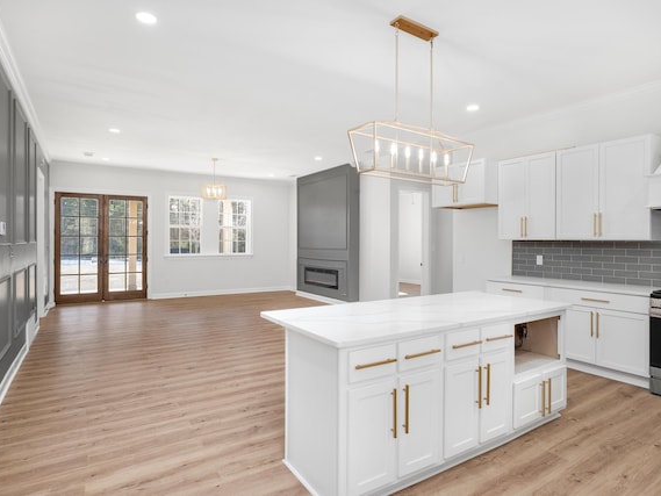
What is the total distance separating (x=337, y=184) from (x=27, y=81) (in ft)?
17.1

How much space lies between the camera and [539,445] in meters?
2.58

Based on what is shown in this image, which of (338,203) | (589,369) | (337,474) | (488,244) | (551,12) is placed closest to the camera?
(337,474)

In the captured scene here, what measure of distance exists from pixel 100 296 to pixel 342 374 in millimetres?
7880

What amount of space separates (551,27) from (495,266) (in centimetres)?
309

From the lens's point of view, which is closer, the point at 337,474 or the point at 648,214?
the point at 337,474

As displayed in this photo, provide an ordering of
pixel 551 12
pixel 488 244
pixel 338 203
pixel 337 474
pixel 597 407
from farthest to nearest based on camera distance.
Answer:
pixel 338 203
pixel 488 244
pixel 597 407
pixel 551 12
pixel 337 474

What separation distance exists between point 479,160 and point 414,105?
1093 millimetres

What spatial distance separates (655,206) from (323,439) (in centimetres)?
355

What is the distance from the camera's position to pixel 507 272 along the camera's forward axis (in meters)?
5.18

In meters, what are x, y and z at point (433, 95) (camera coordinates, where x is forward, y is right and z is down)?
(4.19, 1.07, -1.58)

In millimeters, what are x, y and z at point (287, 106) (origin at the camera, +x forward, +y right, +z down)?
(4539, -485, -1595)

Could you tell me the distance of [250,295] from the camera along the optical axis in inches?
367

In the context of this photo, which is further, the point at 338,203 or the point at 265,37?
the point at 338,203

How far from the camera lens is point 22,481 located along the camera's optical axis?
7.07 ft

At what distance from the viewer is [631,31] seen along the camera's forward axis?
2930 millimetres

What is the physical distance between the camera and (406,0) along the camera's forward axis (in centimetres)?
257

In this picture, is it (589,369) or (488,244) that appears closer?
(589,369)

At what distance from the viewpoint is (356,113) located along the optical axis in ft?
15.7

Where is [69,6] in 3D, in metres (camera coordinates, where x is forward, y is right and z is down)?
(2.63, -1.71, -1.58)

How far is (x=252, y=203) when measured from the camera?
9830mm

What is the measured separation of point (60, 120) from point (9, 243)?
2.43 m

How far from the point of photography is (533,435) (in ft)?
8.93
